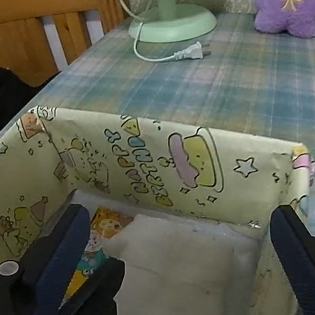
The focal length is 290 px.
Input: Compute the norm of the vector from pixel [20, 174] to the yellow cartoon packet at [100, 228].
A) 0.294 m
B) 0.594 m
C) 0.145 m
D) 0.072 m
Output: D) 0.072 m
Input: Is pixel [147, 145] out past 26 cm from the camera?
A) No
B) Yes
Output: A) No
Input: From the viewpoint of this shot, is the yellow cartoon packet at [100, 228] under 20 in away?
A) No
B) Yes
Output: B) Yes
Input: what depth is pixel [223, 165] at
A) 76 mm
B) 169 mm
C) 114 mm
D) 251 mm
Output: B) 169 mm
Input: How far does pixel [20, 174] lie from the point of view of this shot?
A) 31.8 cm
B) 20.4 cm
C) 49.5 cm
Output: B) 20.4 cm
